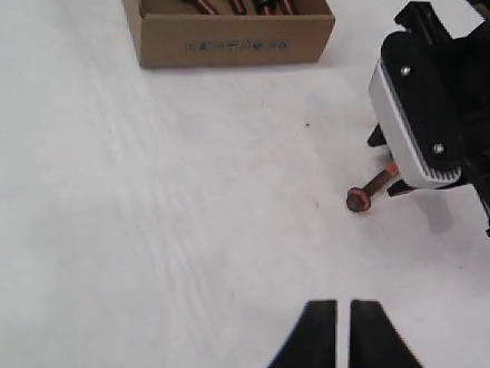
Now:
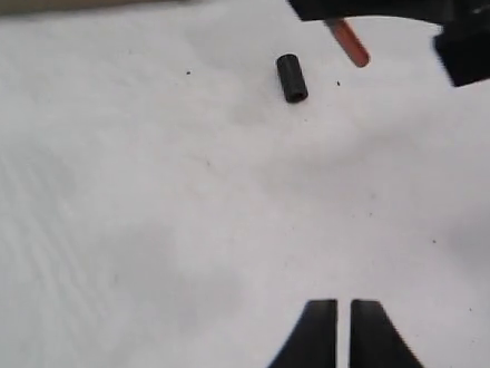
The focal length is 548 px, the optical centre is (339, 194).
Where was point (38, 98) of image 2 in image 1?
[186, 137]
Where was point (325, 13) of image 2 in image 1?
moved
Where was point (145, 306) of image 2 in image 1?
[253, 322]
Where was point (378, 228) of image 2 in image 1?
[468, 280]
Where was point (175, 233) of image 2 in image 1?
[284, 262]
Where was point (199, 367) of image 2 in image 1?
out of view
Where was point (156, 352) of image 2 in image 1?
[259, 365]
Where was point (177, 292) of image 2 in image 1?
[281, 314]
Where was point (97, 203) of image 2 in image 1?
[223, 228]
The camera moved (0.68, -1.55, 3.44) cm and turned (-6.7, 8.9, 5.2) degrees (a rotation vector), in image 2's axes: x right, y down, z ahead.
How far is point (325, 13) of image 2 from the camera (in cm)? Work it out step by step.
In image 1: it moved, so can't triangulate
Depth: about 25.5 cm
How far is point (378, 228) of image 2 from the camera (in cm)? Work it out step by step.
In image 1: (468, 280)
Lens distortion: small
Corrected for the turn = (468, 280) rotated by (6.7, -8.9, -5.2) degrees = (384, 206)
Shift in y = 206 - 228 = -22 px
Pixels from centre = 206 - 194 = 12 px
Depth = (focal length * move down - pixels from centre * move ahead) / shift = (548 * (-1.55) - 12 * 3.44) / (-22) = (-849.4 - 41.28) / (-22) = -890.68 / (-22) = 40.5 cm
